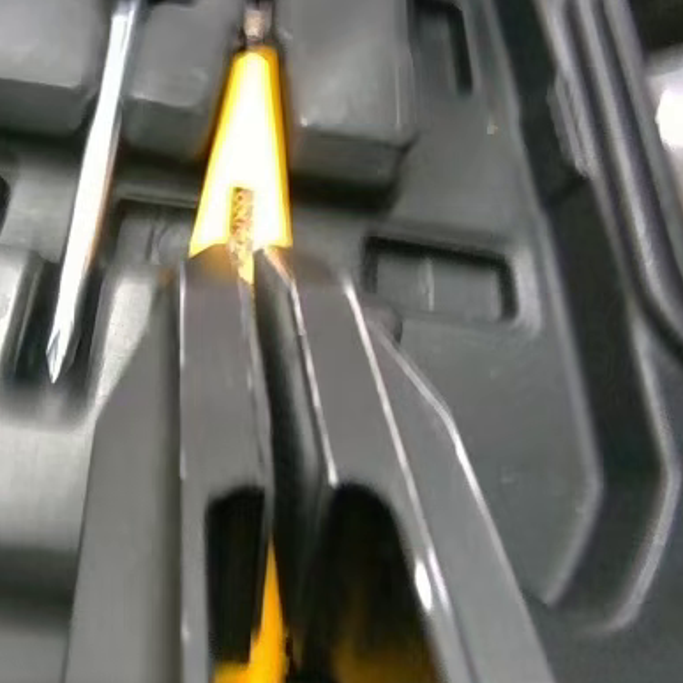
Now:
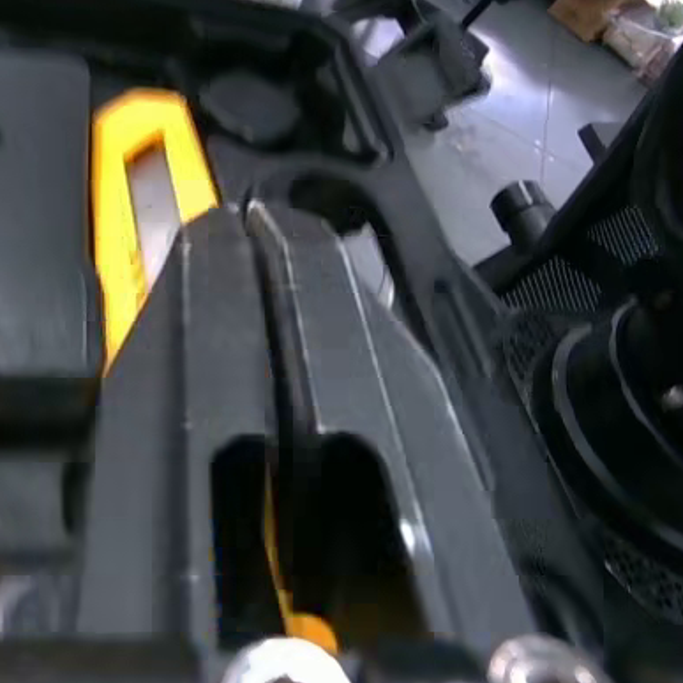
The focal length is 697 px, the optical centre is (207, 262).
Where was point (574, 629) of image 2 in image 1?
out of view
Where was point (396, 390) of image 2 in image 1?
on the gripper
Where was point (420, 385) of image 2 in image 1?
on the gripper
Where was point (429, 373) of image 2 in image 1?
on the gripper
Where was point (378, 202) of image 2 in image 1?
out of view
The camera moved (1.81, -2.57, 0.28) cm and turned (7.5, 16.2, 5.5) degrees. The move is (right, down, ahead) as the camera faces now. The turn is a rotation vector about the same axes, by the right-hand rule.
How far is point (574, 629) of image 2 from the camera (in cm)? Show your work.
In image 1: out of view, so can't triangulate
Estimated depth ≈ 11.2 cm
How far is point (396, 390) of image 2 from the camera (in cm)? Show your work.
In image 1: it moves with the camera, so can't triangulate
Estimated depth ≈ 6.1 cm
